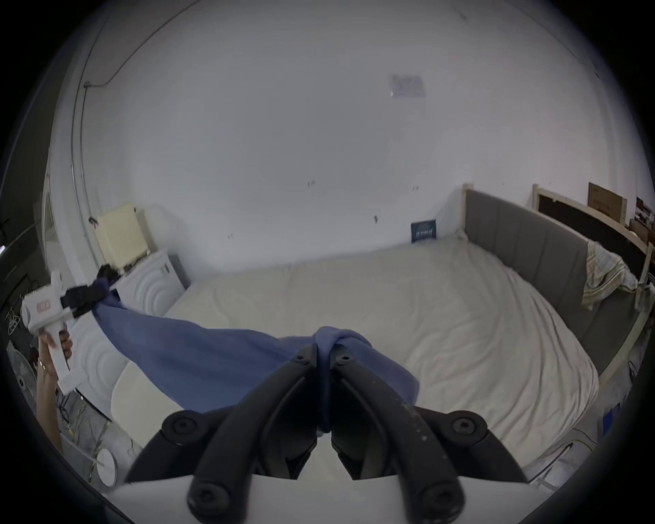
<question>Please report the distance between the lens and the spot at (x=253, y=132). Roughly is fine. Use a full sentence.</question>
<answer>The camera sees the spot at (x=253, y=132) at a depth of 933 mm.</answer>
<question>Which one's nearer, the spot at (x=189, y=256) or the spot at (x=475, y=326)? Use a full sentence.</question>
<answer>Weighing the spot at (x=189, y=256) against the spot at (x=475, y=326) for camera distance, the nearer is the spot at (x=475, y=326).</answer>
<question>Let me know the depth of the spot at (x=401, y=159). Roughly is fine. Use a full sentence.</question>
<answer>The spot at (x=401, y=159) has a depth from the camera of 969 mm.</answer>
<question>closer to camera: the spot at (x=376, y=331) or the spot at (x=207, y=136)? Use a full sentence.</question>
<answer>Between the spot at (x=376, y=331) and the spot at (x=207, y=136), the one that comes first in depth is the spot at (x=376, y=331).</answer>
